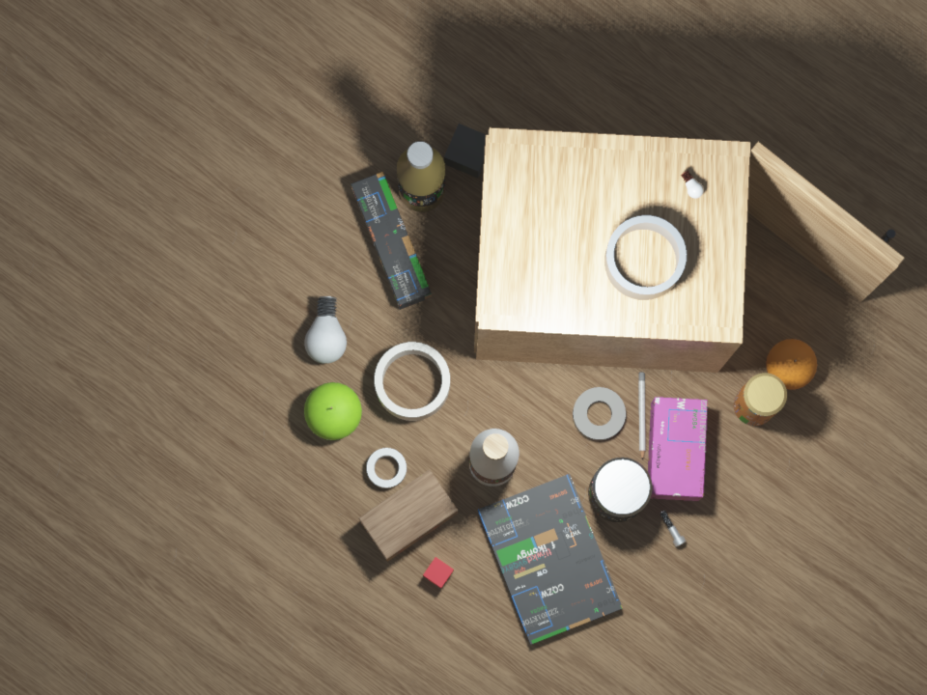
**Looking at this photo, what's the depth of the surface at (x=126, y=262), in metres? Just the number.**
3.52

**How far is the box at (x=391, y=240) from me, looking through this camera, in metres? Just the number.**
3.48

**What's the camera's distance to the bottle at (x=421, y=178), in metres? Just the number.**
3.36

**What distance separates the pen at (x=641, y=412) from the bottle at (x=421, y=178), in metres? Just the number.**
0.42

